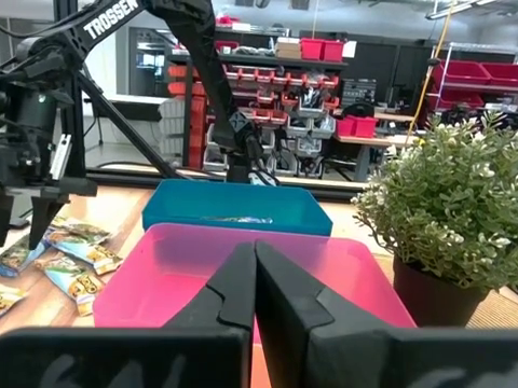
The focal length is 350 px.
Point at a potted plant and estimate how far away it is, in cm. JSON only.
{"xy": [459, 203], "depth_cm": 28.7}
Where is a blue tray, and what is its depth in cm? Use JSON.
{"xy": [192, 203], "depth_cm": 63.1}
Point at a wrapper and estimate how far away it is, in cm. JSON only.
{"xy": [72, 278], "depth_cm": 40.5}
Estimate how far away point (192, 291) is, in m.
0.42
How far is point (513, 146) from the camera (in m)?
0.28
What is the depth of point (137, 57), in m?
4.24
